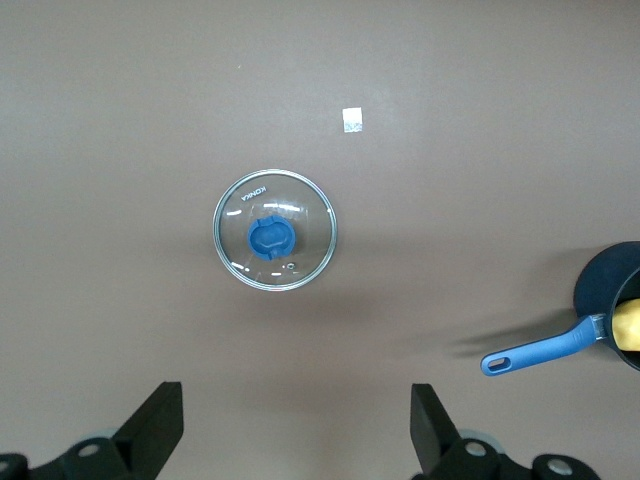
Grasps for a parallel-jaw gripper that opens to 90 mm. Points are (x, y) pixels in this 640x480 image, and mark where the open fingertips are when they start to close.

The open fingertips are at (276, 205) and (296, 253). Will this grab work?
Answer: Yes

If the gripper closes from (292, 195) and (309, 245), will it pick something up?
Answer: No

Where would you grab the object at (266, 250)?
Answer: [[249, 217], [298, 251]]

